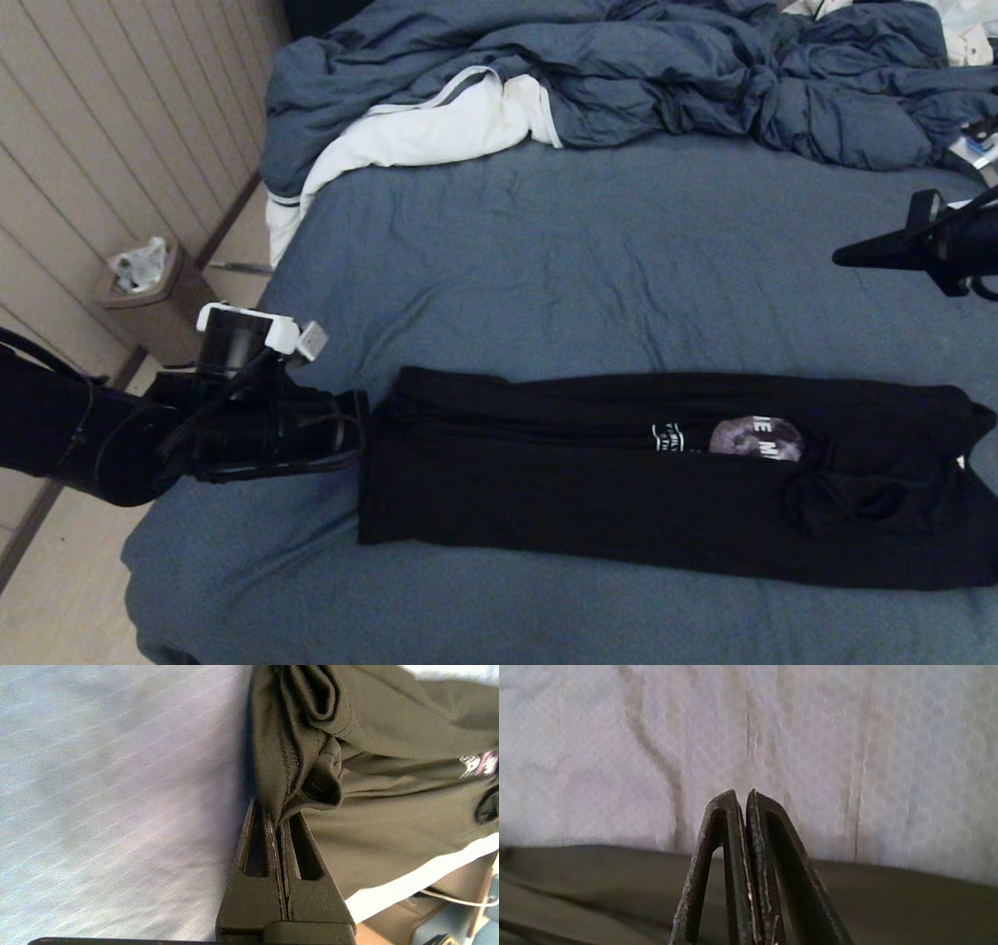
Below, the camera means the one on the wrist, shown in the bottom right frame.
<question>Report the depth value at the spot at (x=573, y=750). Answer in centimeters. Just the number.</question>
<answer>38.5</answer>
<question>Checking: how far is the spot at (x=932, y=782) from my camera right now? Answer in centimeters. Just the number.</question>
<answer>26.1</answer>
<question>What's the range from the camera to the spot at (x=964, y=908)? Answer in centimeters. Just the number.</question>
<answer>25.3</answer>
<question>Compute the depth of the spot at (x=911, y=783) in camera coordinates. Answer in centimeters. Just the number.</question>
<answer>26.6</answer>
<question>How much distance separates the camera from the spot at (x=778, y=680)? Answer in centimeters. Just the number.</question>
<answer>30.1</answer>
